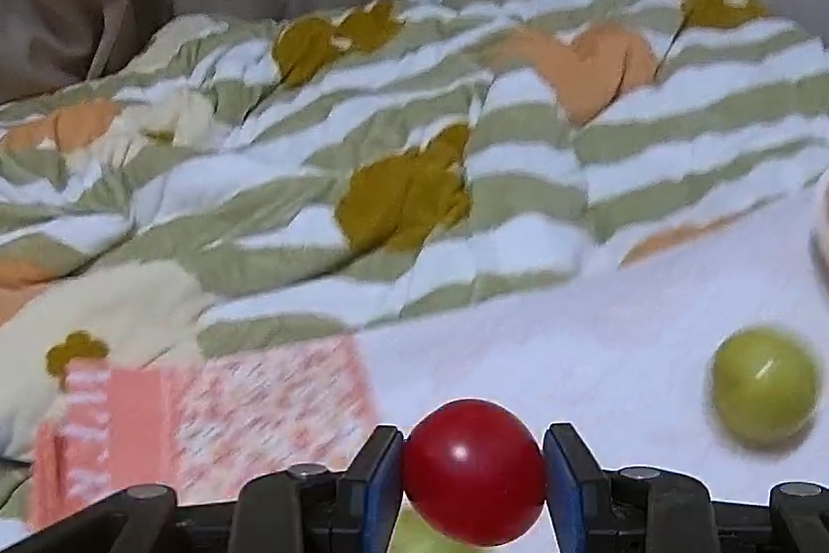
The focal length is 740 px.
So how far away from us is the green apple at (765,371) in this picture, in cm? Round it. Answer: about 31 centimeters
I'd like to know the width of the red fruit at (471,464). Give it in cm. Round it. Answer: about 3 centimeters
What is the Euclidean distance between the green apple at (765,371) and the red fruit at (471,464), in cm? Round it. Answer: about 21 centimeters
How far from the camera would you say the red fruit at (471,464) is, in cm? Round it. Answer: about 14 centimeters
